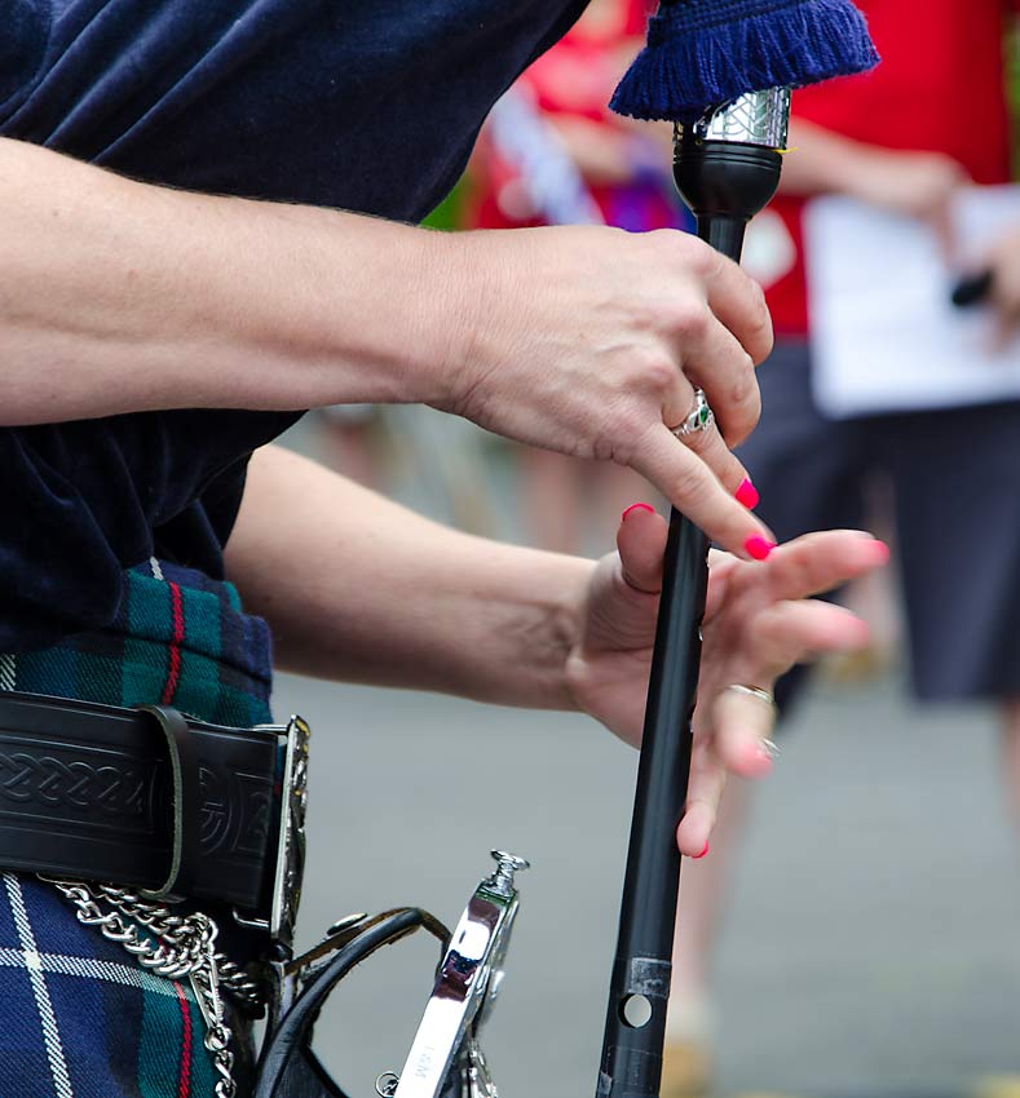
Longest side of the leather strap at 180,801 — how long, in cm?
Answer:
6.0
Quick one: depth of the leather strap at 180,801, in cm?
Answer:
96.0
please estimate depth for the silver belt buckle at 288,836
(in cm)
Answer:
100.9
